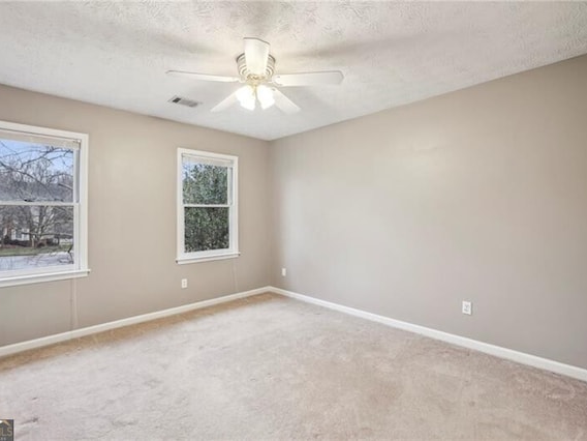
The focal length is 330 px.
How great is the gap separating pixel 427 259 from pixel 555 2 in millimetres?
2270

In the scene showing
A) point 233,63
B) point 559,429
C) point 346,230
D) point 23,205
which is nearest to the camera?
point 559,429

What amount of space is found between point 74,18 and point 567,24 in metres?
3.10

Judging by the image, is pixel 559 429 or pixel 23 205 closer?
pixel 559 429

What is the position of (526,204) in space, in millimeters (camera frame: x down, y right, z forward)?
(-136, 1975, 2850)

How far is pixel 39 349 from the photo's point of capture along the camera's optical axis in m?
3.00

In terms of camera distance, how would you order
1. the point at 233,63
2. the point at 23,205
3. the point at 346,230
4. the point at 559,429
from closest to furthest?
the point at 559,429, the point at 233,63, the point at 23,205, the point at 346,230

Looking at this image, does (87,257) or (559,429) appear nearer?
(559,429)

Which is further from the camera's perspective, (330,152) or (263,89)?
(330,152)

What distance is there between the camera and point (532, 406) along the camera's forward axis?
2.24m

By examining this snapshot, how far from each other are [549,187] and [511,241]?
523mm

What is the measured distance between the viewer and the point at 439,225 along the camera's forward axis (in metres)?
3.39

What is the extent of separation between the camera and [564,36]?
2.30 meters

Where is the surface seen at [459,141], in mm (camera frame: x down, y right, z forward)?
(-767, 1604, 3227)

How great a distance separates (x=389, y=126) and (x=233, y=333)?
2.89 meters

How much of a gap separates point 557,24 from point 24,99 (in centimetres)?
432

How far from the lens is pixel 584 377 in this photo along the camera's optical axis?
8.47ft

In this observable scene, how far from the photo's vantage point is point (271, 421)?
2021 millimetres

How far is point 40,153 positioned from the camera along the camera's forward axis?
124 inches

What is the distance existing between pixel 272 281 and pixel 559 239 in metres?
3.67

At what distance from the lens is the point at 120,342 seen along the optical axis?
3.20m

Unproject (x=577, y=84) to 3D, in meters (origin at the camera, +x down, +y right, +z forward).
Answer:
(-1.05, 2.19, 2.61)

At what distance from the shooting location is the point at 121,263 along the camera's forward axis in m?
3.65
